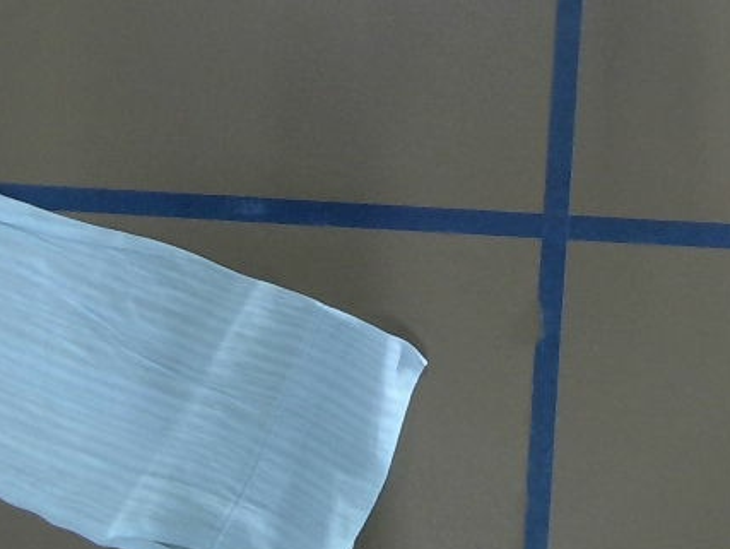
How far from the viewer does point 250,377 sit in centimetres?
32.3

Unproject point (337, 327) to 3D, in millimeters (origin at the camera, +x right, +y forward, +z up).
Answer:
(-11, 317, -21)

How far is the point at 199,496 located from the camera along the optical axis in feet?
1.071

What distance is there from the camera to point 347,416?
0.317 metres

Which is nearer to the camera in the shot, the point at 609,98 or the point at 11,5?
the point at 609,98

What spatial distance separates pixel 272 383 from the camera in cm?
32.2

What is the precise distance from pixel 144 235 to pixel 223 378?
0.216 ft

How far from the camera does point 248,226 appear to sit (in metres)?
0.321

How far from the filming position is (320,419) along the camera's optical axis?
1.046 ft

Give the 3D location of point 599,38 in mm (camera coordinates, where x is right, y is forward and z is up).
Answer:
(92, 303, 93)

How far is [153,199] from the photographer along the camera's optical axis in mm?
324

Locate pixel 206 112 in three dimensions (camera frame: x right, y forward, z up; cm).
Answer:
(-6.3, 32.0, 6.5)

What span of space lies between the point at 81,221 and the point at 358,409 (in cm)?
13.5

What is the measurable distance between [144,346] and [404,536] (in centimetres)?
13.0

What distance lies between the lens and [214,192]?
0.322 metres

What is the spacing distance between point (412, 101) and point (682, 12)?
0.365ft

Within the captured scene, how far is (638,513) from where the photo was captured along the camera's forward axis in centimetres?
31.0

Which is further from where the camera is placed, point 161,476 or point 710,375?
point 161,476

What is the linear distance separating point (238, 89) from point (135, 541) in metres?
0.187

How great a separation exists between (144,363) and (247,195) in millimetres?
79

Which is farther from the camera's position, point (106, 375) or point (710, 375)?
point (106, 375)
